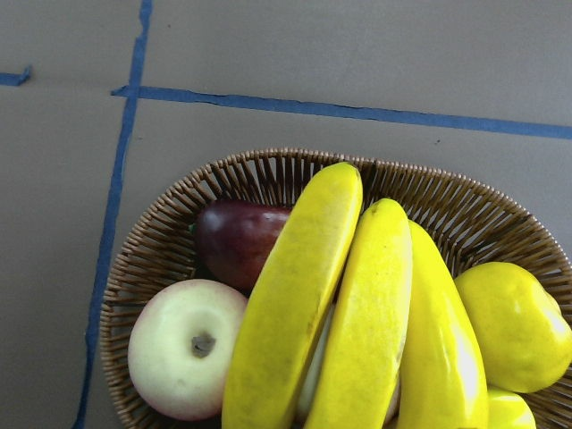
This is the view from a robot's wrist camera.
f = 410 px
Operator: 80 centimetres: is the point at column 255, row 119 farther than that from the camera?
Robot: no
